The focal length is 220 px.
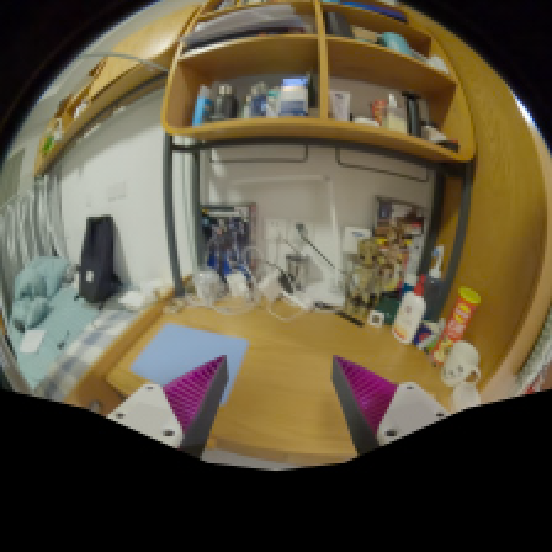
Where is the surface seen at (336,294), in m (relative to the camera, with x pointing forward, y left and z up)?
(0.735, -0.210, -0.067)

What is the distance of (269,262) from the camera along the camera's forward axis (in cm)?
83.3

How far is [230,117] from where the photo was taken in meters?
0.434

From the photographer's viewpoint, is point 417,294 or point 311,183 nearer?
point 417,294

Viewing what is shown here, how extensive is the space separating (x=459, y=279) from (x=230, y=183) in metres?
0.851

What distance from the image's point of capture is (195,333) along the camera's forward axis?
0.565m

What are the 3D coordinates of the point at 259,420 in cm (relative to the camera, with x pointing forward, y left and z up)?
(34.2, 3.1, -27.5)

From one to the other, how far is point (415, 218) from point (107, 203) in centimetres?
144.5

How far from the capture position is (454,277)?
493 millimetres

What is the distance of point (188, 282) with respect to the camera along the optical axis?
0.785 metres

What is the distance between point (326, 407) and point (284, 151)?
74.6 cm

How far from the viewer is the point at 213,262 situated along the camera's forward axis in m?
0.793

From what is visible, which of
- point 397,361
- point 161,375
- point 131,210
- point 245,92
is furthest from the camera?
point 131,210

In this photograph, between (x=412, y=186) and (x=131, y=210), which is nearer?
(x=412, y=186)

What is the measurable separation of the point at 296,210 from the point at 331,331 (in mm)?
423

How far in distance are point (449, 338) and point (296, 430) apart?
430 millimetres

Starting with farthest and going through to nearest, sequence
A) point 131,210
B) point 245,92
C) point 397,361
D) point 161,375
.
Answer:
point 131,210, point 245,92, point 397,361, point 161,375

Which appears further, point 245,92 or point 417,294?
point 245,92

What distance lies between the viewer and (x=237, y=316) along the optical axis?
25.57 inches

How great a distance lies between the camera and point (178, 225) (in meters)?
0.822

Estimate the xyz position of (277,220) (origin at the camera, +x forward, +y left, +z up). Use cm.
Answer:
(75.7, -0.3, 19.6)

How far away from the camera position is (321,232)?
750 millimetres

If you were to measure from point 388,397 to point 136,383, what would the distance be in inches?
20.69
